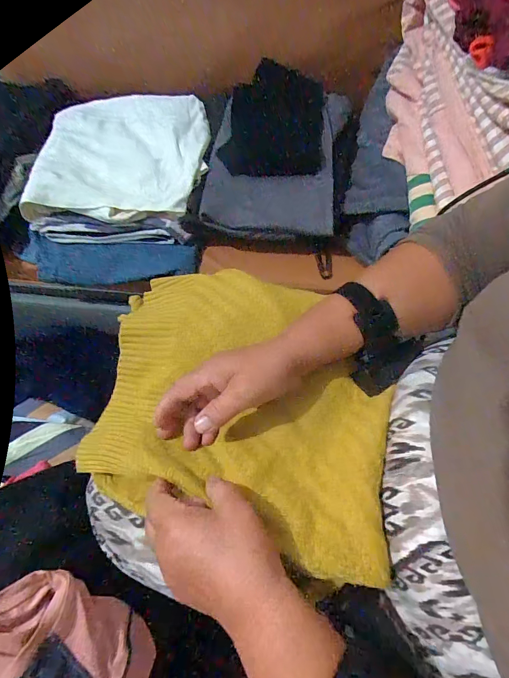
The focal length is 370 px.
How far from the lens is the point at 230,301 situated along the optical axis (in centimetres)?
40.2

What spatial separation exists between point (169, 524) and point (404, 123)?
602 millimetres

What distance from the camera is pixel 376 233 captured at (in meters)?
0.556

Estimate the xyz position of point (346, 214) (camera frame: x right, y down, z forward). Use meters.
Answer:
(0.140, -0.188, 0.554)

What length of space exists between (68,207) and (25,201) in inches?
2.39

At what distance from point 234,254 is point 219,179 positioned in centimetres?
11.9

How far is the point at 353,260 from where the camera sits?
0.583 metres

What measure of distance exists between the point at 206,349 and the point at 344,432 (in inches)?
6.26

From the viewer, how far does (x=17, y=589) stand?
13.83 inches

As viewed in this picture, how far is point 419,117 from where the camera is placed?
20.63 inches

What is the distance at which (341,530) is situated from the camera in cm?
28.5

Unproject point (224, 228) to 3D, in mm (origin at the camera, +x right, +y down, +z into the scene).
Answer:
(-44, -165, 547)

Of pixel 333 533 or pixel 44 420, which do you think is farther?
pixel 44 420

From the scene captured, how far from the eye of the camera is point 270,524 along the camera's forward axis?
0.291m

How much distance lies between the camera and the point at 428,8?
1.623 feet

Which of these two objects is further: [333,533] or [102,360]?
[102,360]

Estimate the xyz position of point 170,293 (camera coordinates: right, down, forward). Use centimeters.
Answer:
(-10.1, -5.4, 44.2)

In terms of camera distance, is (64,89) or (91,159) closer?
(91,159)

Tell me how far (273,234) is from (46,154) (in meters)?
0.386

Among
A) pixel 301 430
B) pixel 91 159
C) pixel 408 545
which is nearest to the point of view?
pixel 408 545

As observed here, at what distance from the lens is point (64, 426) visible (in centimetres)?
55.4

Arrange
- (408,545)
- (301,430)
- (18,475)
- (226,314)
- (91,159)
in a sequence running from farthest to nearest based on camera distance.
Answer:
(91,159) > (18,475) > (226,314) > (301,430) > (408,545)

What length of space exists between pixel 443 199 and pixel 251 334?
1.063 ft
